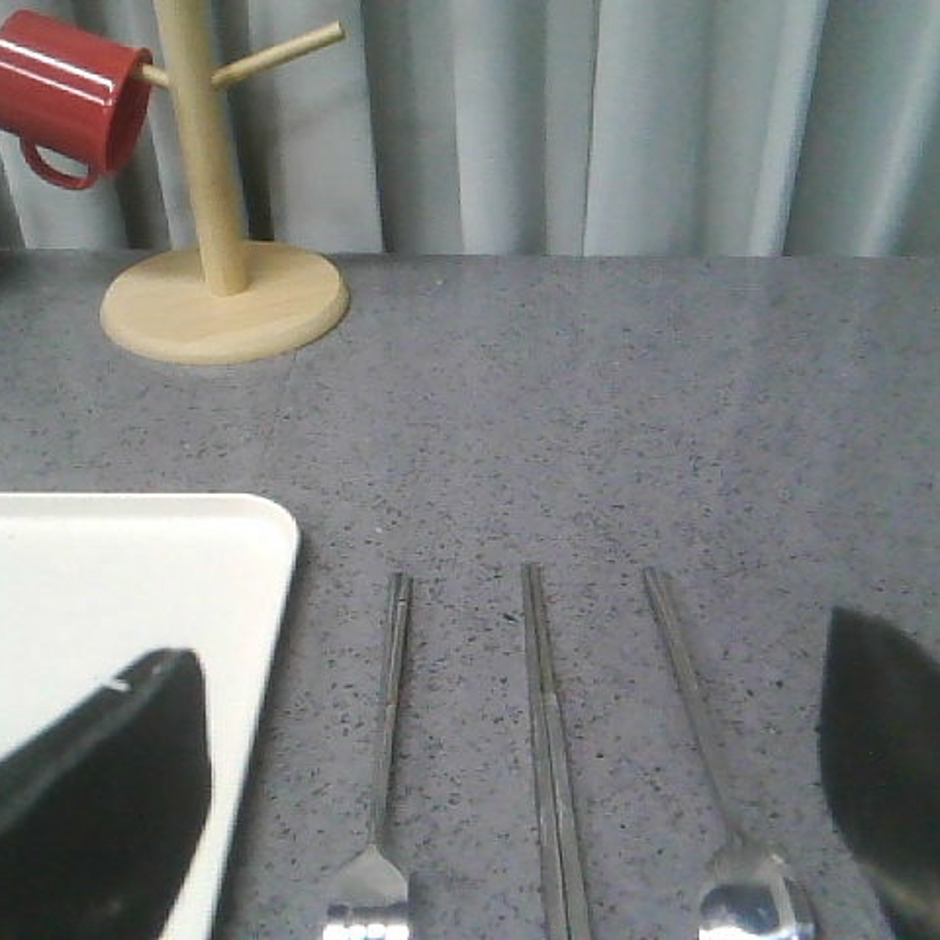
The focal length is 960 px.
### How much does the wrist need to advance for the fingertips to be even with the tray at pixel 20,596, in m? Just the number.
0.256

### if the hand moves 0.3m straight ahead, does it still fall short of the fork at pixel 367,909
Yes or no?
No.

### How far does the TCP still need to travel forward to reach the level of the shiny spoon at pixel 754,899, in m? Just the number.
0.139

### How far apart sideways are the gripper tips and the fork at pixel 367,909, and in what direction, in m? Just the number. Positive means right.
-0.046

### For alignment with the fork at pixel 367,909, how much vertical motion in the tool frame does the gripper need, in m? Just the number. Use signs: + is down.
+0.166

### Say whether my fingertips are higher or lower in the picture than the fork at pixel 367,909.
Higher.

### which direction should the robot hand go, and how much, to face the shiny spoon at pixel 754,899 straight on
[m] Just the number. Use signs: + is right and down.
+0.075, +0.170

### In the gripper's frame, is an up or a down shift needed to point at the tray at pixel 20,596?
down

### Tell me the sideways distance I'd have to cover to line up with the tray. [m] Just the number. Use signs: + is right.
-0.205

